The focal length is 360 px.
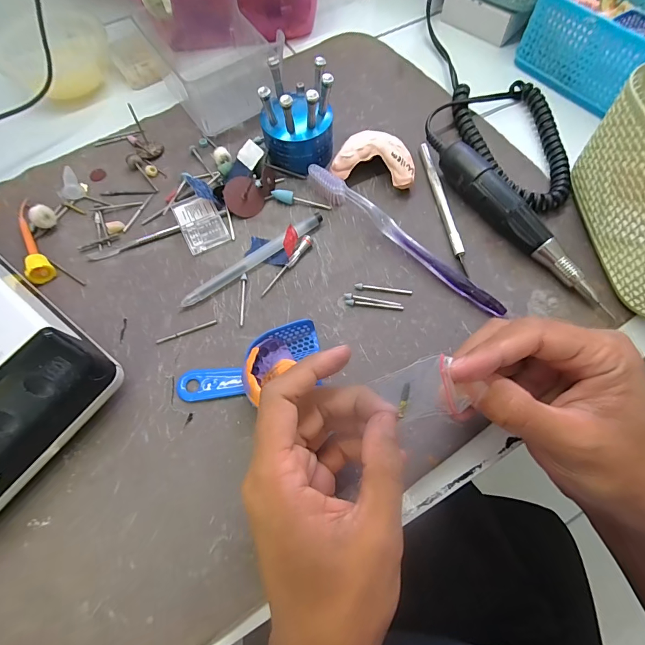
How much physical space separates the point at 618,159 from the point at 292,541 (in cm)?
30.5

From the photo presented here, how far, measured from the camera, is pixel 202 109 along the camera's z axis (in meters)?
0.306

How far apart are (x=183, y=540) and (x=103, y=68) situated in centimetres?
42.8

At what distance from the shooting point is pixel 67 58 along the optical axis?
0.344 m

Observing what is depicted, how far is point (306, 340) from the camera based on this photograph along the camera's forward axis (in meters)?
0.254

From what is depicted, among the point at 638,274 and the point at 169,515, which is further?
the point at 638,274

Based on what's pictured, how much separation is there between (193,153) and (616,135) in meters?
0.325

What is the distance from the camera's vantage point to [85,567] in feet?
0.679

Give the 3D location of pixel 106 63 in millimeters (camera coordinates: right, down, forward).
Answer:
(-213, -256, 359)

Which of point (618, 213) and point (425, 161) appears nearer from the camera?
point (618, 213)

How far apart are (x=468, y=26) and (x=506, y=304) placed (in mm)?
325

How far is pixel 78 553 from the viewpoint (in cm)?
21.1

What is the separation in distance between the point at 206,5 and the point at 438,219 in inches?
11.47

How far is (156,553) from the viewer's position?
0.208 meters

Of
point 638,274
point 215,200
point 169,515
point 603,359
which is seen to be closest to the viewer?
point 603,359

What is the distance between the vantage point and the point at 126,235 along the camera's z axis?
296 millimetres

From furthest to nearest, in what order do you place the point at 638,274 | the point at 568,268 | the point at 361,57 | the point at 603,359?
the point at 361,57 > the point at 568,268 > the point at 638,274 > the point at 603,359

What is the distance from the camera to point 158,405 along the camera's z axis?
240 millimetres

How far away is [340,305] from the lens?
26.8 centimetres

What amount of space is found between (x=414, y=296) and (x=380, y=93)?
22.2 cm

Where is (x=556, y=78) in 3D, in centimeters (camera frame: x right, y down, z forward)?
(22.2, -23.2, 34.5)

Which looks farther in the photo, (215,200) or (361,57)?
(361,57)

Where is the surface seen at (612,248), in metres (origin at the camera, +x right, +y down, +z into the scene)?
(0.204, -0.052, 0.255)
